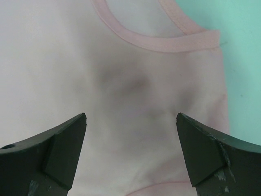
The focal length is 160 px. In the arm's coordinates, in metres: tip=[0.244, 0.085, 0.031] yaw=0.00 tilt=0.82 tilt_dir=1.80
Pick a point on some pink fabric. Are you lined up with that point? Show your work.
Pink fabric: pixel (122, 81)
Where the gripper would land, going straight down: (135, 113)
Error right in the image ≈ -0.012 m
Error up in the image ≈ 0.033 m
Image right, in the arm's axes = (cos(yaw), sin(yaw)) = (cos(0.00), sin(0.00)) = (1.000, 0.000)
Image up, in the arm's axes = (-sin(yaw), cos(yaw)) = (0.000, 1.000)
Move = error right · image right + error up · image up = -0.012 · (1.000, 0.000) + 0.033 · (0.000, 1.000) = (-0.012, 0.033) m
Goal = tip + move = (0.244, 0.085) + (-0.012, 0.033) = (0.232, 0.118) m
Distance to move = √((-0.012)² + 0.033²) = 0.035 m
Lined up (within 0.02 m)? 0.035 ≥ 0.02, so no
